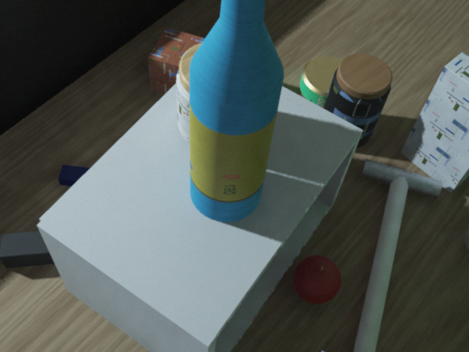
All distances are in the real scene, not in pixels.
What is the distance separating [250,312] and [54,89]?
0.48 meters

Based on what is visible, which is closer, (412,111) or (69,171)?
(69,171)

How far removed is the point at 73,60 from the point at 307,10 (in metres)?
0.41

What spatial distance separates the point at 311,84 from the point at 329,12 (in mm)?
212

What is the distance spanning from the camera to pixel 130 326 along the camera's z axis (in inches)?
26.48

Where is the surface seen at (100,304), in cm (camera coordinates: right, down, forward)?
(-15.6, 14.9, 68.6)

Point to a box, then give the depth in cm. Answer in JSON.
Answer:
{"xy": [444, 127], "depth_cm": 79.2}

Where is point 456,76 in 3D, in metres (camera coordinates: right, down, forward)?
(0.273, -0.122, 0.728)

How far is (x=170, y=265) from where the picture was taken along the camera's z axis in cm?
58.1

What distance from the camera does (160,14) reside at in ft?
3.46

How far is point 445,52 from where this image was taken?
1.01 meters

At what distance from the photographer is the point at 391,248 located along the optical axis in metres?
0.78

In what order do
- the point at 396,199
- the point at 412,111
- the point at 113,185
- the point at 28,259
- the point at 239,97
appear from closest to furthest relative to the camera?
the point at 239,97 < the point at 113,185 < the point at 28,259 < the point at 396,199 < the point at 412,111

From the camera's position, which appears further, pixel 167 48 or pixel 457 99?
pixel 167 48

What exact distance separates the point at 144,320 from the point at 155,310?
0.06 m

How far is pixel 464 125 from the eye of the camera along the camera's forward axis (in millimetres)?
763

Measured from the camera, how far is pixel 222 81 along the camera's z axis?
44.5 cm

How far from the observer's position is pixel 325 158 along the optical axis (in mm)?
662
